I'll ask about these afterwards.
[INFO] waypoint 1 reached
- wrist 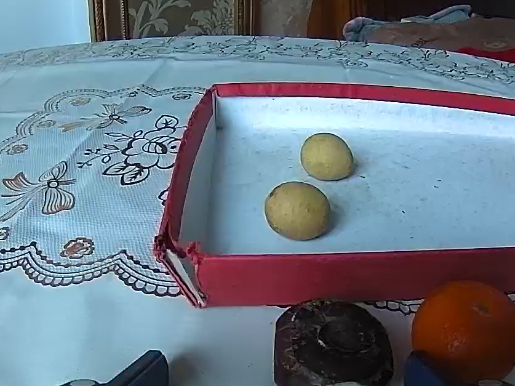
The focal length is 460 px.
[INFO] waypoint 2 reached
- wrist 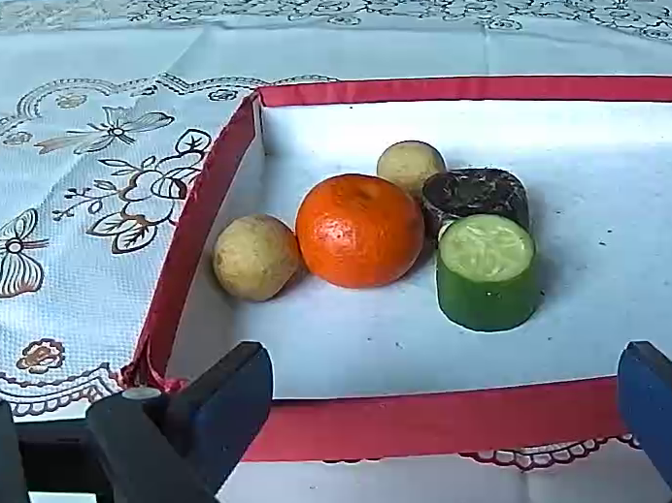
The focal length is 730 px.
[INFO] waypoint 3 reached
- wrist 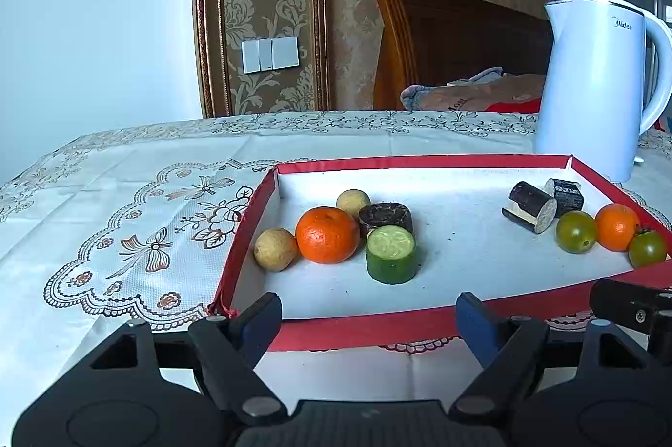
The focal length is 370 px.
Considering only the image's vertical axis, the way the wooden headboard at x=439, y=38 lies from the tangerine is up.
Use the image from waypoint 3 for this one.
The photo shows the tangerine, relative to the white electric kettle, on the left.
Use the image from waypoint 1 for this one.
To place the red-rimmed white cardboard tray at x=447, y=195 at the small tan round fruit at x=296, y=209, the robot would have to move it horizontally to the left in the image.
